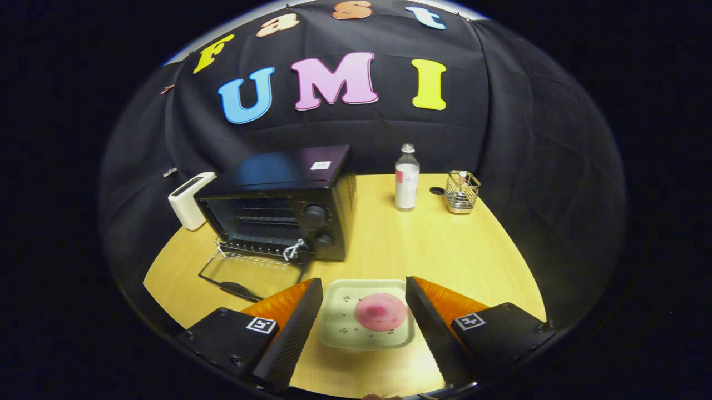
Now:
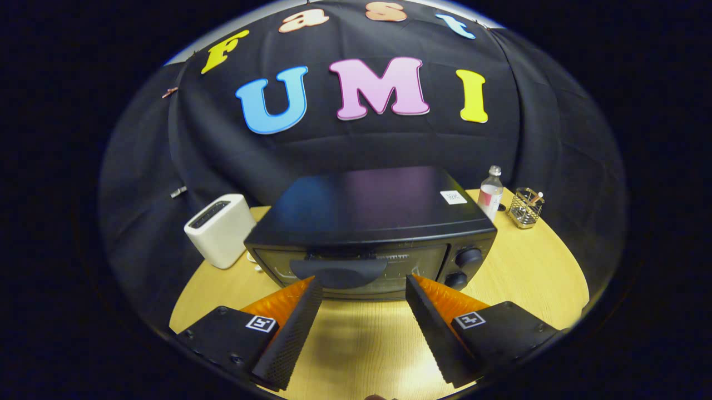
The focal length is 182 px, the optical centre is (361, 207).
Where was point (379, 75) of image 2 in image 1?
[332, 71]
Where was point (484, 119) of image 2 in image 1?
[441, 106]
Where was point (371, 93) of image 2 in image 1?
[324, 87]
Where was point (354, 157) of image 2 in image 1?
[308, 143]
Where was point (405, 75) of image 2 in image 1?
[356, 69]
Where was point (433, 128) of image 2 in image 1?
[382, 115]
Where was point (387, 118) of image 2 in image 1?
[338, 107]
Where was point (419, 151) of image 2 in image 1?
[370, 138]
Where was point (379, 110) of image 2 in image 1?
[331, 101]
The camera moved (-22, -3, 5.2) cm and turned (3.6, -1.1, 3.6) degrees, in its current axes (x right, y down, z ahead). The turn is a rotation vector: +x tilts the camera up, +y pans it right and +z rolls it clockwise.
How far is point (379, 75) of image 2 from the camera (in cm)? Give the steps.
In image 1: (332, 71)
Lens distortion: too large to triangulate
Depth by eye ≈ 54.9 cm
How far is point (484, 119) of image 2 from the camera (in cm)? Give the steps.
In image 1: (441, 106)
Lens distortion: too large to triangulate
Depth by eye ≈ 63.3 cm
